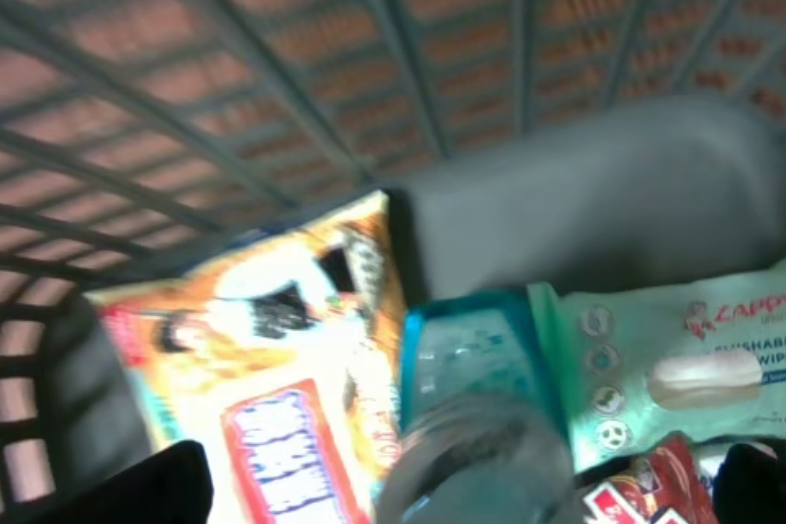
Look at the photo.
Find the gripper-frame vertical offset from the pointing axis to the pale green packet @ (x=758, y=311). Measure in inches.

Down: 1 inch

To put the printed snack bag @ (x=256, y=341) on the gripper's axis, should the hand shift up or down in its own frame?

Down

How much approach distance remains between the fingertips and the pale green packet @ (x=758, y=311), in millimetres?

112 millimetres

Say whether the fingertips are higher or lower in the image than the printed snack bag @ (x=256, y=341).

Lower

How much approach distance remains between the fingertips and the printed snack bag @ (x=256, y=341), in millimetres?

110 millimetres

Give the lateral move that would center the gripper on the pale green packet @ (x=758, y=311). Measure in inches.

Right: 5 inches

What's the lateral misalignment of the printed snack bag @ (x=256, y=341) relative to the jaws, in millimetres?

Left: 80 millimetres

